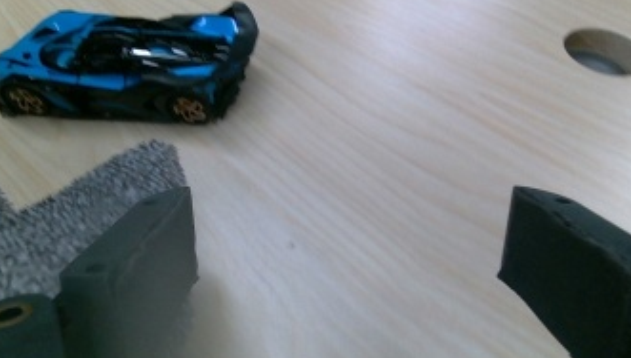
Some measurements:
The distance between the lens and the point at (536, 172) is 0.204 m.
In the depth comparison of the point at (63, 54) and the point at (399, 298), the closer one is the point at (399, 298).
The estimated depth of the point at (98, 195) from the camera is 0.116 m.
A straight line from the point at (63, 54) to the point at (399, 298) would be 0.213 m long.
